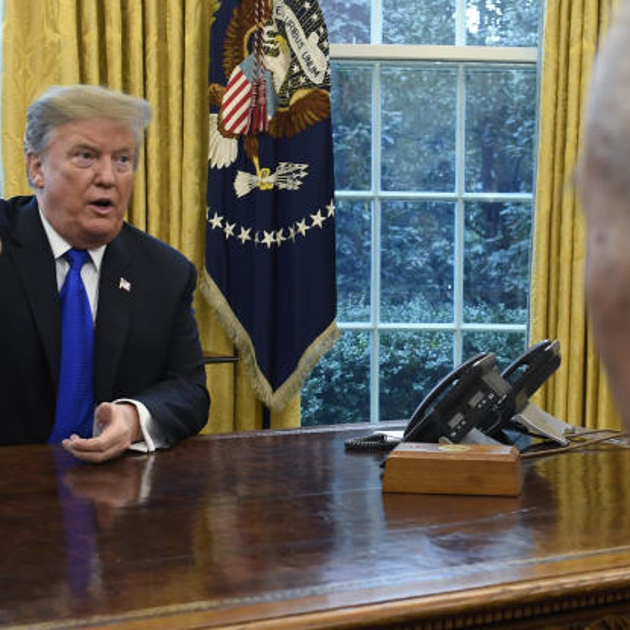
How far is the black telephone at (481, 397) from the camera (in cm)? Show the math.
Edge pixels: (429, 443), (553, 340)
Actual span across the view: about 33.0 cm
Apparent span = sqrt((553 - 429)^2 + (443 - 340)^2) = 161 px
Focal length: about 1290 px
Depth = focal length * actual span / apparent span = 1290 * 33.0 / 161 = 264.4 cm
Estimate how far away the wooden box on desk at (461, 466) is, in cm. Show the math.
Edge pixels: (383, 470), (522, 470)
Actual span across the view: about 25.1 cm
Apparent span = 522 - 383 = 139 px
Depth = focal length * actual span / apparent span = 1290 * 25.1 / 139 = 232.9 cm
